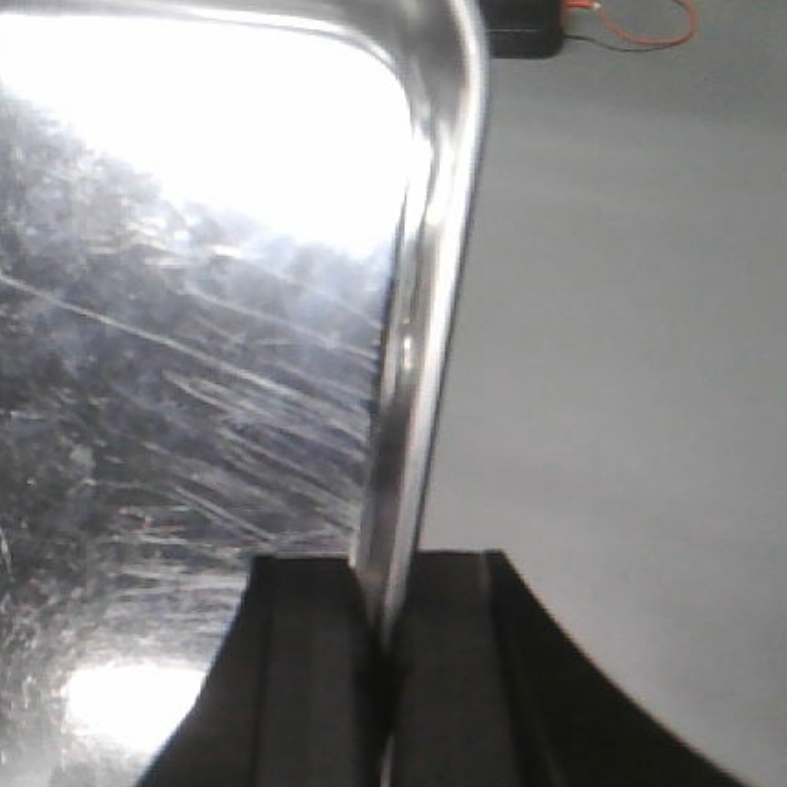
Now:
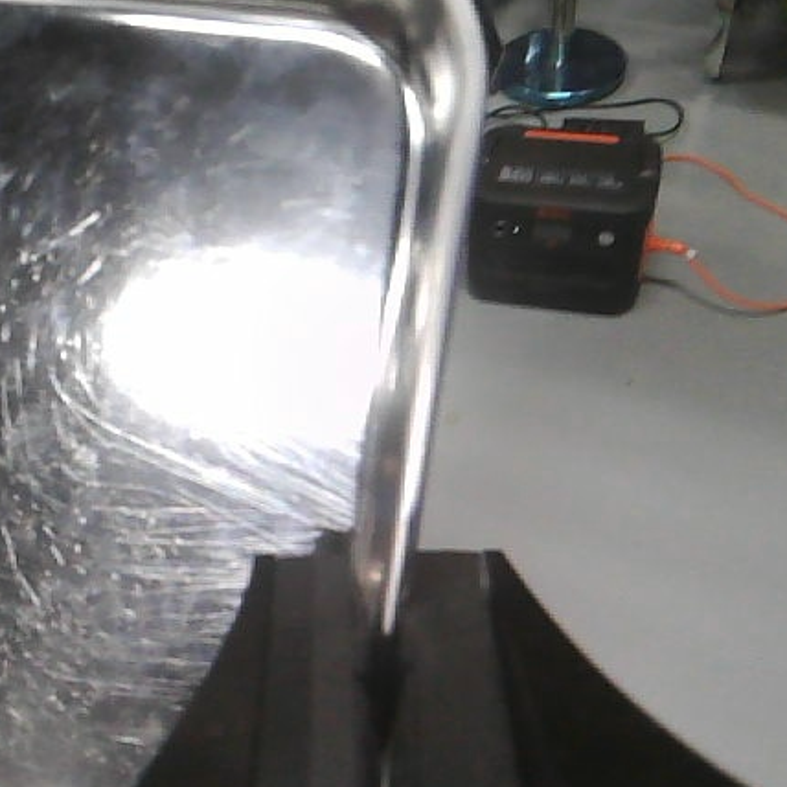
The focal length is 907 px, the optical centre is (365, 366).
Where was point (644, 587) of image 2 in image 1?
[638, 580]
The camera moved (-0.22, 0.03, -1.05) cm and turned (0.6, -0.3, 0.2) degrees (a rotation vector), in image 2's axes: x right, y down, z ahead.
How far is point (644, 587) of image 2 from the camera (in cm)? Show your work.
In image 1: (638, 580)
Lens distortion: small
With the camera's turn undone = (638, 580) rotated by (-0.6, 0.3, -0.2) degrees = (645, 589)
Parallax in y = 589 - 587 = 2 px, too small to triangulate
Depth by eye ≈ 132.2 cm
